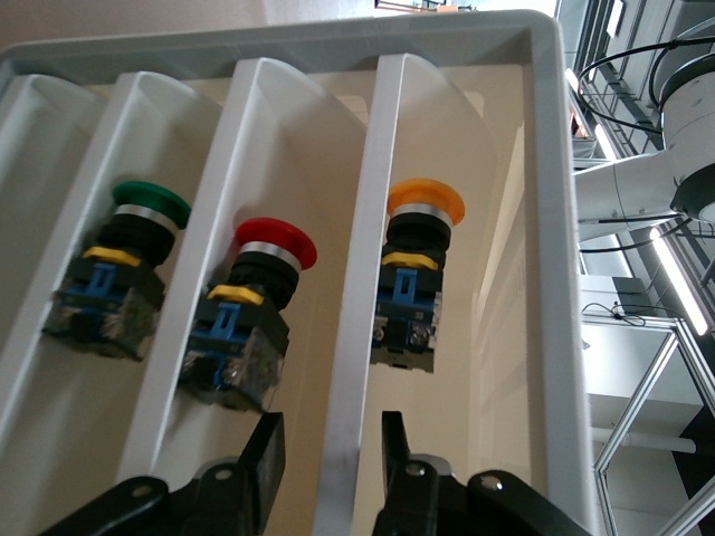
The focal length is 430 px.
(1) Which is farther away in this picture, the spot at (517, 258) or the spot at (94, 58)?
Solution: spot at (94, 58)
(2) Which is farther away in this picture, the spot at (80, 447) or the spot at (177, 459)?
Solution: spot at (80, 447)
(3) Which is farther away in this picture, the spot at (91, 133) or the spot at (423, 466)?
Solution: spot at (91, 133)
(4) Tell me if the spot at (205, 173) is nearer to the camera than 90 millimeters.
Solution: No
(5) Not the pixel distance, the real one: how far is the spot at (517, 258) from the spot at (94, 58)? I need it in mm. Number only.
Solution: 232
